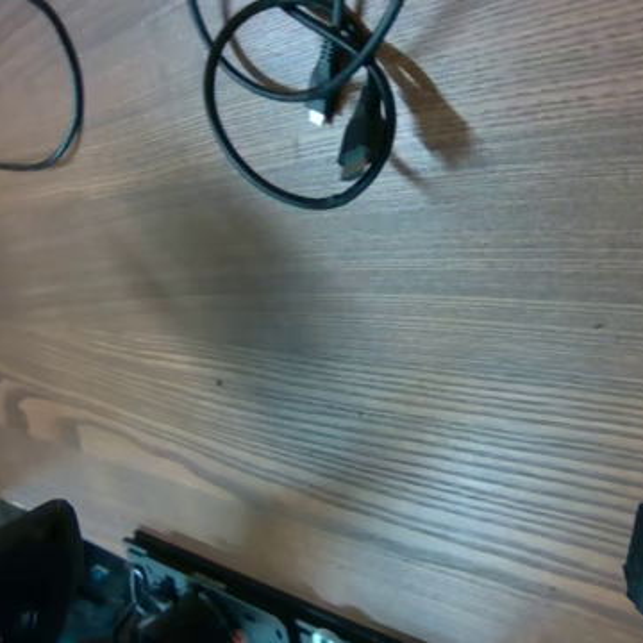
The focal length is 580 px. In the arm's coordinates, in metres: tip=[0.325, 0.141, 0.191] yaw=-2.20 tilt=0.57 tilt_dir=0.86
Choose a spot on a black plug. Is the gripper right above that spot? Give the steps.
Black plug: pixel (363, 136)
Going straight down, the gripper lands at: (617, 255)
Gap right in the picture ≈ -0.106 m
Gap up in the picture ≈ 0.048 m
Picture right, in the arm's axes = (cos(yaw), sin(yaw)) = (cos(-2.20), sin(-2.20)) = (-0.589, -0.808)
Picture up, in the arm's axes = (-sin(yaw), cos(yaw)) = (0.808, -0.589)
Move = gap right × picture right + gap up × picture up = -0.106 × (-0.589, -0.808) + 0.048 × (0.808, -0.589) = (0.101, 0.057) m
New position = tip + move = (0.325, 0.141) + (0.101, 0.057) = (0.426, 0.198) m
Length of the move = √(0.101² + 0.057²) = 0.116 m
Lined up (within 0.02 m)? 0.116 ≥ 0.02, so no
